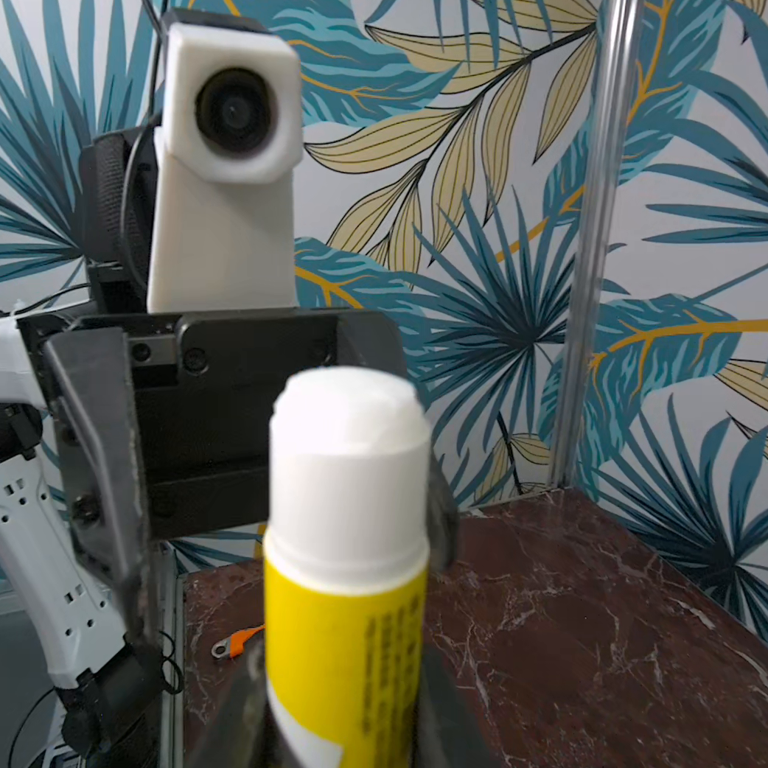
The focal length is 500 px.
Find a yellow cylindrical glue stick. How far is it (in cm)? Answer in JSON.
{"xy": [350, 433], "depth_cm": 6.4}
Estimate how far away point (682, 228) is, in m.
0.681
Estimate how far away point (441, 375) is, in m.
0.843
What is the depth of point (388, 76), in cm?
65.3
